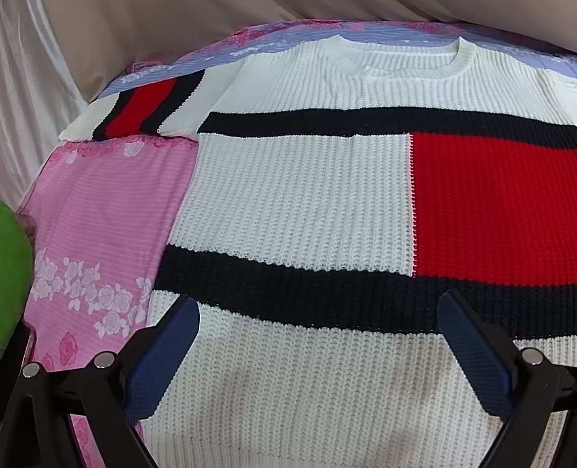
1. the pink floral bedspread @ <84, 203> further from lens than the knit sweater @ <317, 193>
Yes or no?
yes
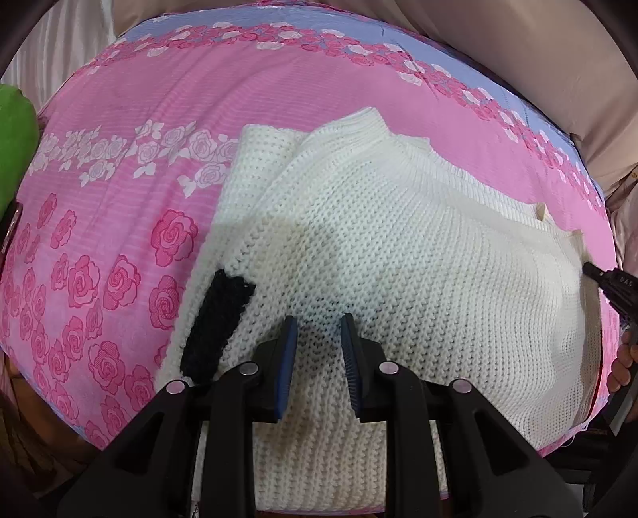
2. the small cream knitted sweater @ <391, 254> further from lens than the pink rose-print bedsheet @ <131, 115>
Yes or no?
no
